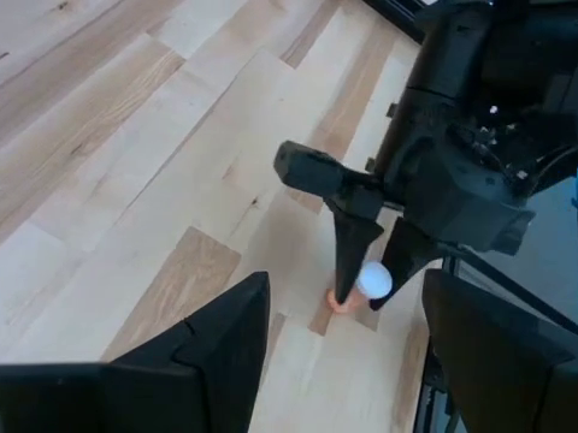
the point at (446, 343) camera range (cm): 8.9
closer one (the point at (410, 194), the point at (211, 405)): point at (211, 405)
farther from lens, the point at (314, 49) or the point at (4, 361): point at (314, 49)
